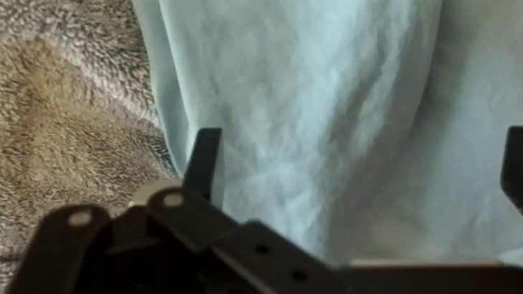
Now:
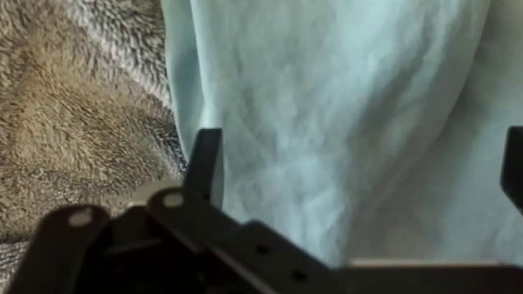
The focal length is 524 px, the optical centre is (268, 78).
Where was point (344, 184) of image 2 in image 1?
[320, 186]
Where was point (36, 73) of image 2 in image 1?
[41, 106]
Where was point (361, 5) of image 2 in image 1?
[320, 27]
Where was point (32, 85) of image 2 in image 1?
[39, 116]
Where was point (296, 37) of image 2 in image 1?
[264, 60]
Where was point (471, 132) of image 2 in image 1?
[441, 128]
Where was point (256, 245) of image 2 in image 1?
on the gripper
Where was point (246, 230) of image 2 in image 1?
on the gripper
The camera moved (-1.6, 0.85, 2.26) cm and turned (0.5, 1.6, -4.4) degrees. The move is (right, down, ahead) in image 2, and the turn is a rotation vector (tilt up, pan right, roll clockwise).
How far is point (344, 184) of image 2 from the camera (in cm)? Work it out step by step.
Same point in image 1: (320, 186)
Lens distortion: small
Corrected for the turn = (320, 186) rotated by (-0.5, -1.6, 4.4) degrees = (297, 194)
Parallax in x = 297 - 344 = -47 px
Pixels from centre = 297 - 268 = 29 px
Depth = (focal length × move right - pixels from centre × move ahead) / parallax = (524 × (-1.6) - 29 × 2.26) / (-47) = (-838.4 - 65.54) / (-47) = -903.94 / (-47) = 19.2 cm
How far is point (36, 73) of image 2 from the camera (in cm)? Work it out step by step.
Same point in image 1: (41, 106)
Lens distortion: small
Corrected for the turn = (41, 106) rotated by (-0.5, -1.6, 4.4) degrees = (22, 93)
Parallax in y = 93 - 73 = 20 px
Pixels from centre = 93 - 78 = 15 px
Depth = (focal length × move down - pixels from centre × move ahead) / parallax = (524 × 0.85 - 15 × 2.26) / 20 = (445.4 - 33.9) / 20 = 411.5 / 20 = 20.6 cm
